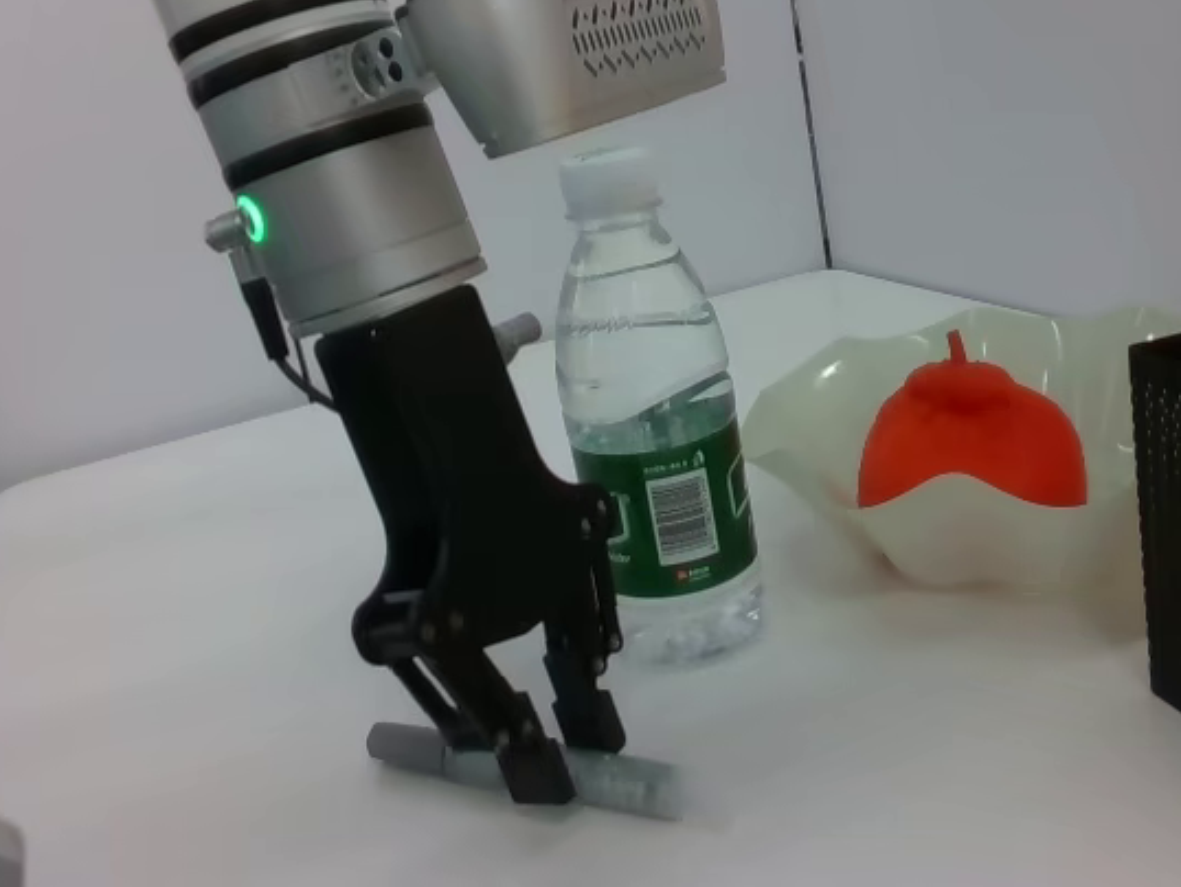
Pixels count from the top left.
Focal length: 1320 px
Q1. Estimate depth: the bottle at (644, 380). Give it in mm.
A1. 437 millimetres

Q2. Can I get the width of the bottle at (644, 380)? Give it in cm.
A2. 5.7 centimetres

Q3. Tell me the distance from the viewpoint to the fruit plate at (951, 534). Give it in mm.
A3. 449 millimetres

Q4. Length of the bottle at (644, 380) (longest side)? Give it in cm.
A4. 17.7 centimetres

